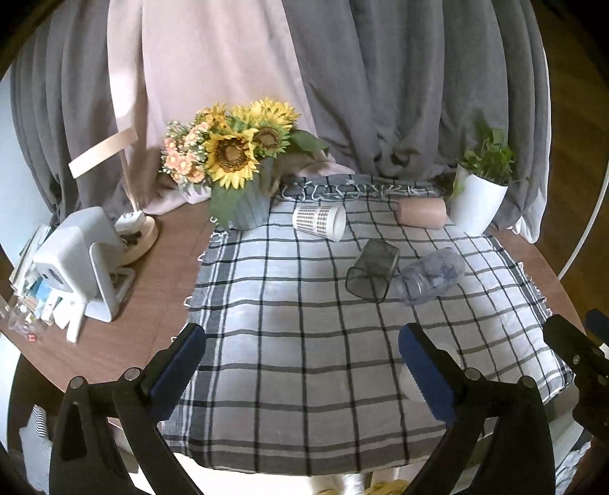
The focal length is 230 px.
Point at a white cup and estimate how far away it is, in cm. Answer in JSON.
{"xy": [326, 222], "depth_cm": 42.4}
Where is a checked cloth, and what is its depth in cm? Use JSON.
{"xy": [295, 387], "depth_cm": 26.2}
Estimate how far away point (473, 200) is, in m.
0.414
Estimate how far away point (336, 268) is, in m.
0.409
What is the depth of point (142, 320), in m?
0.340
